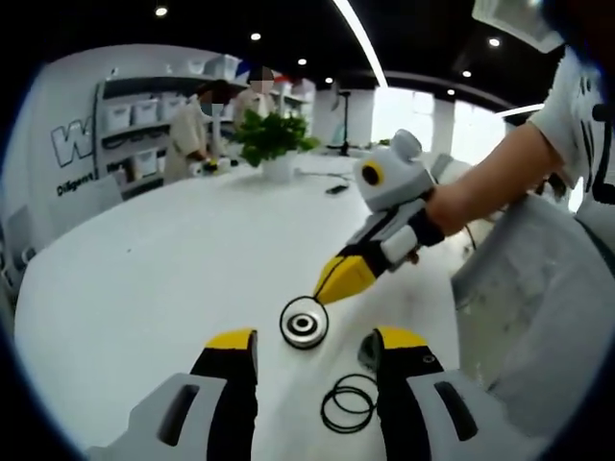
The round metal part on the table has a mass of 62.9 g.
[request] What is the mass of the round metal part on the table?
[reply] The round metal part has a mass of 62.9 g.
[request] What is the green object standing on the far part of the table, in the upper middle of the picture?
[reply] A potted plant
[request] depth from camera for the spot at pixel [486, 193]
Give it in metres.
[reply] The spot at pixel [486, 193] sits about 0.18 m away.
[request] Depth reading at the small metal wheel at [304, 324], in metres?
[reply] That's 0.19 m.
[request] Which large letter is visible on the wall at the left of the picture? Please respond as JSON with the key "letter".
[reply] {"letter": "W"}
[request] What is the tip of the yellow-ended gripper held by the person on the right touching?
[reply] A thin black ring
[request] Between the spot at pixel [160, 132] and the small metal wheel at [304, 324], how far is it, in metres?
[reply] Looks like 2.80 m.
